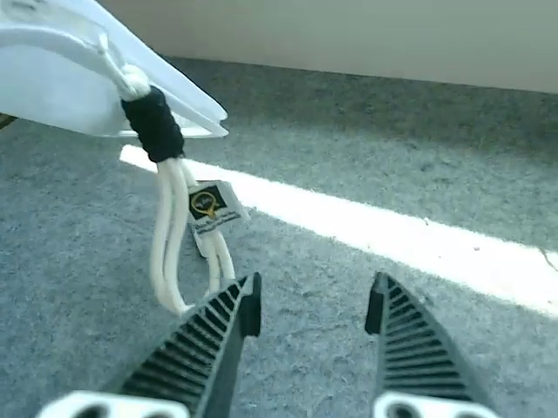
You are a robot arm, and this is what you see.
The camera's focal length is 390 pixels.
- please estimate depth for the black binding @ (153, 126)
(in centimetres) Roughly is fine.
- 17 cm.
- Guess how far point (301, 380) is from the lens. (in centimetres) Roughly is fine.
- 26 cm.
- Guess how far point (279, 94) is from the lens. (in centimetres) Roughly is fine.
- 49 cm.
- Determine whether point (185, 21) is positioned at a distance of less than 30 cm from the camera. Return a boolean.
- False
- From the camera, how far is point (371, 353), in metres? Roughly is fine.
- 0.26 m.
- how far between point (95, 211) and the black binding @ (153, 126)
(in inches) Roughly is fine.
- 11 in.
